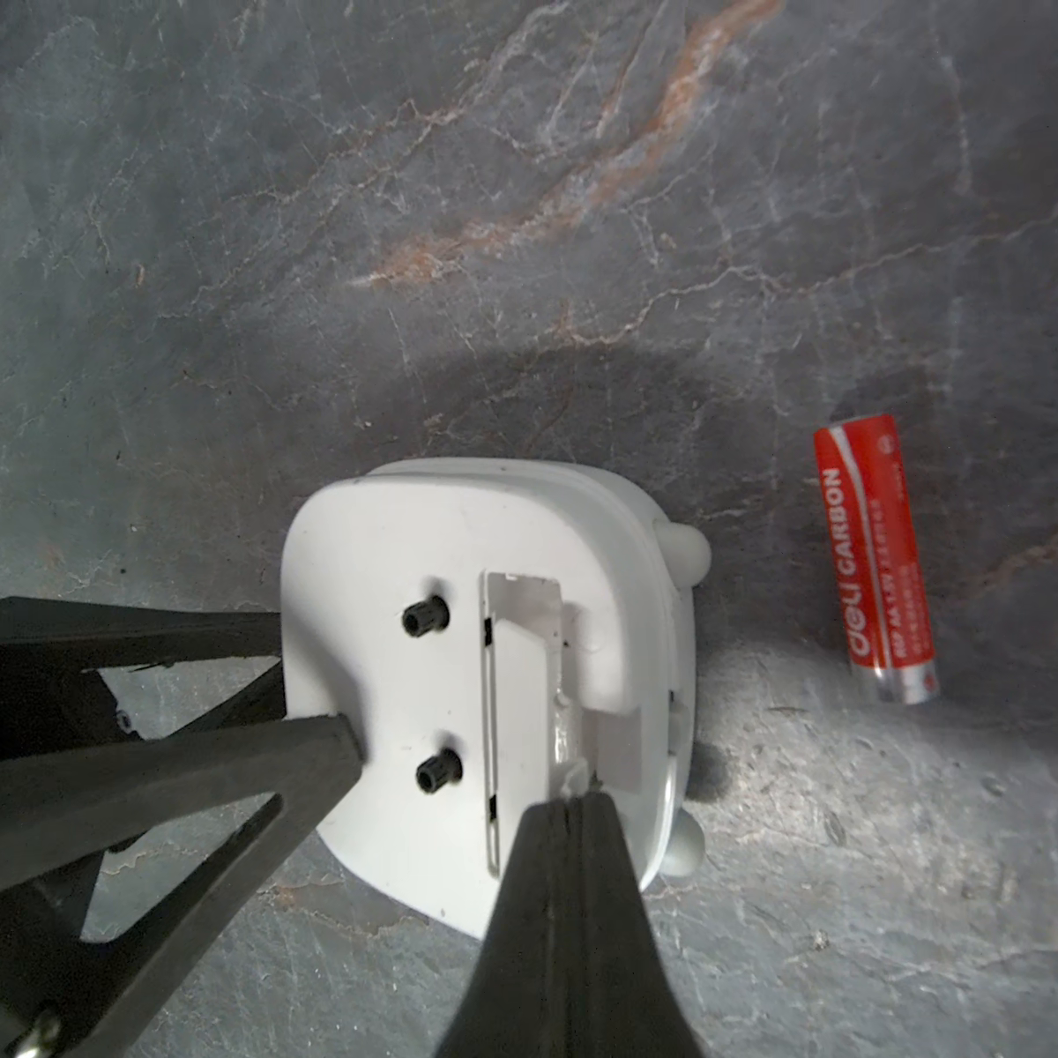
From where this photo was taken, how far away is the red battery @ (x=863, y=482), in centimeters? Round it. The red battery @ (x=863, y=482) sits about 10 cm away.
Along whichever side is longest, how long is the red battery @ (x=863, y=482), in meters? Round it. I'd say 0.05 m.
